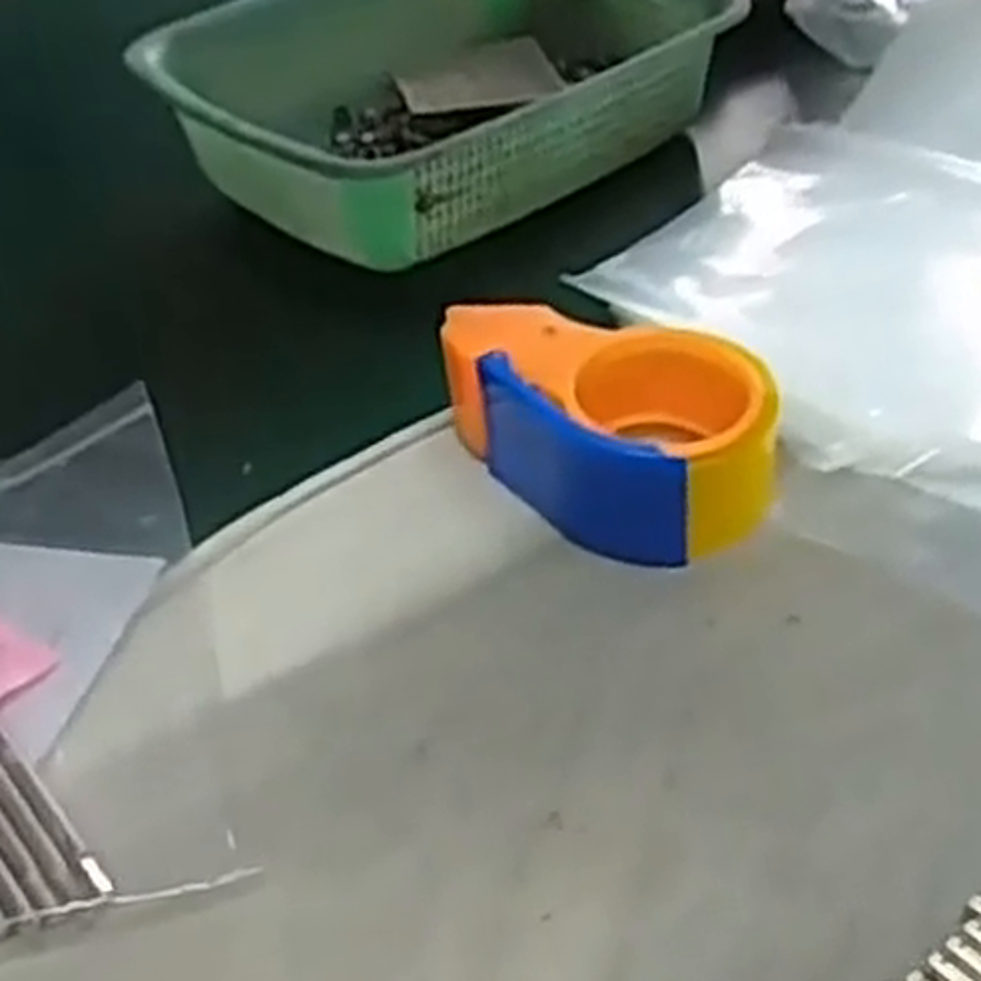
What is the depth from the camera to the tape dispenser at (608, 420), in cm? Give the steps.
Edge pixels: (453, 422), (779, 422)
Actual span across the line of sight ≈ 13.1 cm
Span in the image = 779 − 453 = 326 px
Focal length ≈ 1420 px
Depth = focal length × actual span ÷ span in the image = 1420 × 13.1 ÷ 326 = 57.1 cm
